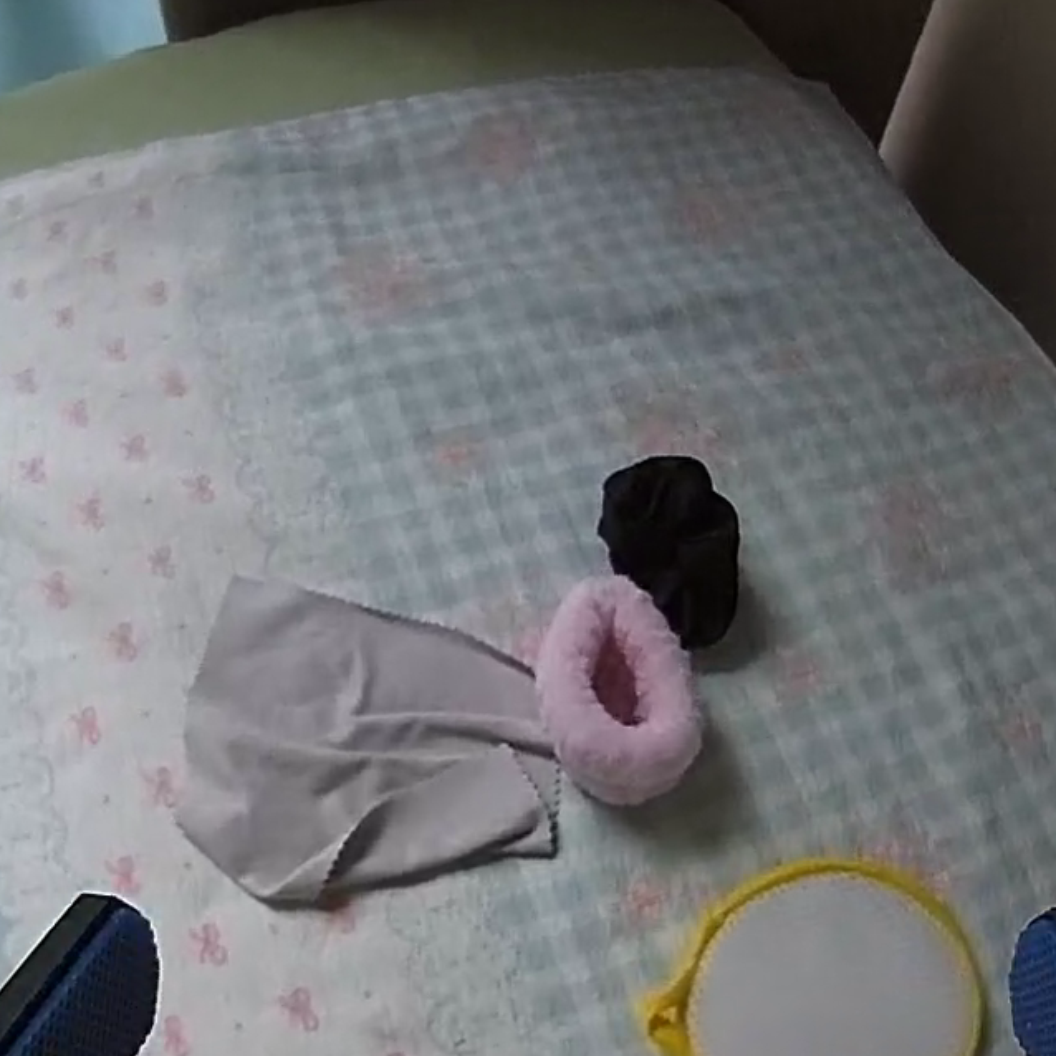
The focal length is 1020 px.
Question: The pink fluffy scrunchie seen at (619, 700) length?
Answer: about 7.8 centimeters

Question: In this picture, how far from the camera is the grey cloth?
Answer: about 36.5 centimeters

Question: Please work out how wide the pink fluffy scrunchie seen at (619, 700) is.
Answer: about 5.1 centimeters

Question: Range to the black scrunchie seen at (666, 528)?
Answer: about 37.4 centimeters

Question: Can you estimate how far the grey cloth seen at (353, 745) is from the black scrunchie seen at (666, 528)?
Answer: about 14.0 centimeters

